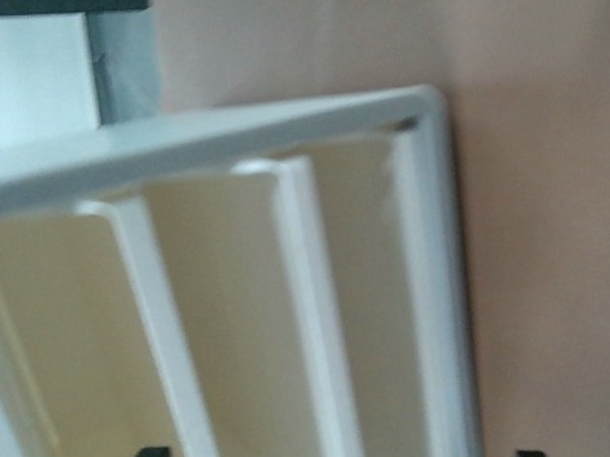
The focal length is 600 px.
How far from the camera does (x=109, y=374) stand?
22.74 inches

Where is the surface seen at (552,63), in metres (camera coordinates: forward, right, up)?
(0.237, 0.102, 0.068)

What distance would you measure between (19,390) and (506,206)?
0.23 metres

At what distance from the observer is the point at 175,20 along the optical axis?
0.60m

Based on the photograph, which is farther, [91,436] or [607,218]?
[91,436]

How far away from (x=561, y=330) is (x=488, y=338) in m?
0.05

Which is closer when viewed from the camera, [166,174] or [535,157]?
[166,174]

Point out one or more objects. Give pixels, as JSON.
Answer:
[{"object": "drawer fronts", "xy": [236, 361]}]

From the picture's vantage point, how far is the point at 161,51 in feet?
2.18

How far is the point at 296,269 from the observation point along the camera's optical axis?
272 millimetres

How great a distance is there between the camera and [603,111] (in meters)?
0.22

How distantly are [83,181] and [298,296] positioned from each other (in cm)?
10.7

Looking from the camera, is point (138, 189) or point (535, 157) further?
point (535, 157)

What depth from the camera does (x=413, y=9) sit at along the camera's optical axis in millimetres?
303

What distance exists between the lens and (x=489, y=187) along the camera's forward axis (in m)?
0.28

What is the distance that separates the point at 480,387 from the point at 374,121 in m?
0.17

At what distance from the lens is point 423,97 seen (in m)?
0.28

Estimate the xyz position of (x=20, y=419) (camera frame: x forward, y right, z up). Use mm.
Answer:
(239, -109, -74)
